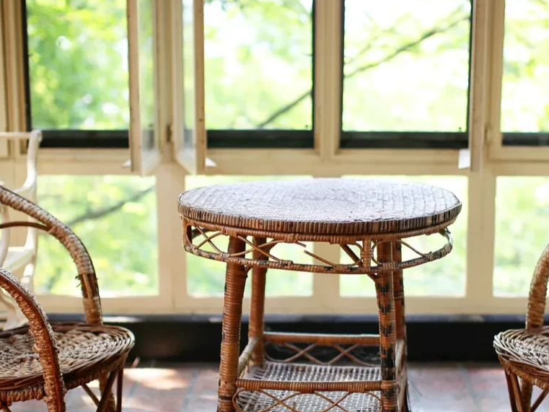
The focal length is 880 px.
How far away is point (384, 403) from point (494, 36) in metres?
1.91

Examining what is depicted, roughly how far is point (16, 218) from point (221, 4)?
1177 millimetres

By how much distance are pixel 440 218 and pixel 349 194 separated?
0.36 meters

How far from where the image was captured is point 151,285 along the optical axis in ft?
12.8

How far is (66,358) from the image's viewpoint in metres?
2.27

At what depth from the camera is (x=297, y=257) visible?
3881 millimetres

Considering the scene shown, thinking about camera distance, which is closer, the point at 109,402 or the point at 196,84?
the point at 109,402

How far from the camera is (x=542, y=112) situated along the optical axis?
3.61 m

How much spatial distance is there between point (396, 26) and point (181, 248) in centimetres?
127

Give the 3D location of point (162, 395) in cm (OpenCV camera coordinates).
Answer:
(-41, 70, 327)

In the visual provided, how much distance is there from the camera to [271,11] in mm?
3608

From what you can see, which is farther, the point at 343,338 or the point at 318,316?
the point at 318,316

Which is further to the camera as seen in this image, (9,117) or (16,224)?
(9,117)

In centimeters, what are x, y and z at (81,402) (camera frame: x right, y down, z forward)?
(-70, 71, 321)

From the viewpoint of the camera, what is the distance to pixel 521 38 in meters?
3.55

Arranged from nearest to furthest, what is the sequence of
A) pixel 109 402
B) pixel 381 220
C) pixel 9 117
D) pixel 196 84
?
pixel 381 220, pixel 109 402, pixel 196 84, pixel 9 117

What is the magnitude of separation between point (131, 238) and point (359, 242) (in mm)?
1927

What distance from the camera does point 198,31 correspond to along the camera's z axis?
300 cm

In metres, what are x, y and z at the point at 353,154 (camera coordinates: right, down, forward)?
(0.33, -0.21, 3.67)

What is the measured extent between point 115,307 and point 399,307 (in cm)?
159

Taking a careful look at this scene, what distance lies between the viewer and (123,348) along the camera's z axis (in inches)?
91.6

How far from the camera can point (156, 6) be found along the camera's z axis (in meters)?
3.42

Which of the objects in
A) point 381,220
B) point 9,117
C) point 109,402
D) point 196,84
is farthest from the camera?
point 9,117
